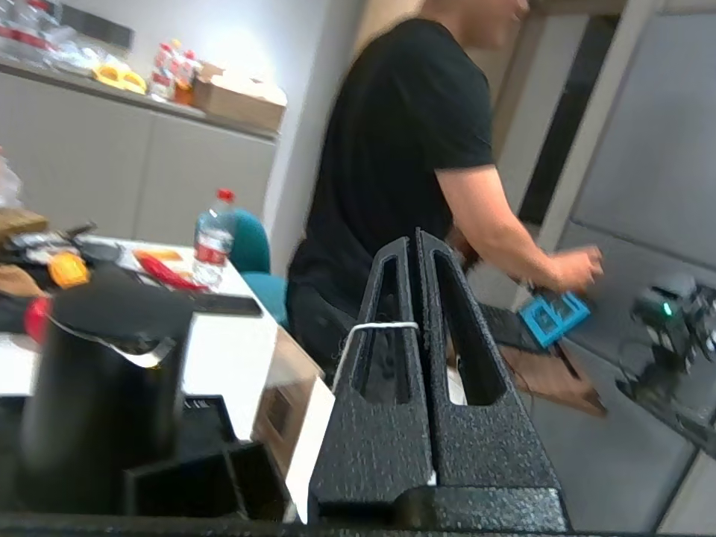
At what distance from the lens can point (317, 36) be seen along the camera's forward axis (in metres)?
2.29

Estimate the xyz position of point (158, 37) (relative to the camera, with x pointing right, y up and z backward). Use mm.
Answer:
(-819, 950, -2011)

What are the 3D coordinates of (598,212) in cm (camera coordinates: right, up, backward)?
(72.0, 16.8, -141.7)

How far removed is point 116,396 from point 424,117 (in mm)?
623

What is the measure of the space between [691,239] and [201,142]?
175.5 centimetres

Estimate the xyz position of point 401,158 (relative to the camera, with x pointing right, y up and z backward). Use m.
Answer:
(0.077, 0.191, -0.840)

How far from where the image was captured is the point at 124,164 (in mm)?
1909

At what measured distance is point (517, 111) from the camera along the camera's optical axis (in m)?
2.68

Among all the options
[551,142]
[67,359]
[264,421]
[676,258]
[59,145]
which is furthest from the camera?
[551,142]

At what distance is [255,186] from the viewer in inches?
85.45

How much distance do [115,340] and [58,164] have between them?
5.787 ft

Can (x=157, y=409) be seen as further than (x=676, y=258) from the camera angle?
No

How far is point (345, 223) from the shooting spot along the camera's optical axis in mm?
917

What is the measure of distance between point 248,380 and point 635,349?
40.77 inches

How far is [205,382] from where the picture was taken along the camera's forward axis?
2.196 ft

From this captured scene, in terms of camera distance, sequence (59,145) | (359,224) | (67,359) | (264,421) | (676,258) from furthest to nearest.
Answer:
1. (59,145)
2. (676,258)
3. (359,224)
4. (264,421)
5. (67,359)

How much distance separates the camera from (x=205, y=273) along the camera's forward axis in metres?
0.95

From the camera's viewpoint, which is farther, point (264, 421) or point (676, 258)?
point (676, 258)

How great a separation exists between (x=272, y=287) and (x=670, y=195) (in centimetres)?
121.1

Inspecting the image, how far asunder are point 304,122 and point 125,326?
2.09 m

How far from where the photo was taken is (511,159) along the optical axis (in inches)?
108.63

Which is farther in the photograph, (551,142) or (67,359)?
(551,142)

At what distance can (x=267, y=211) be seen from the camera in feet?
8.00
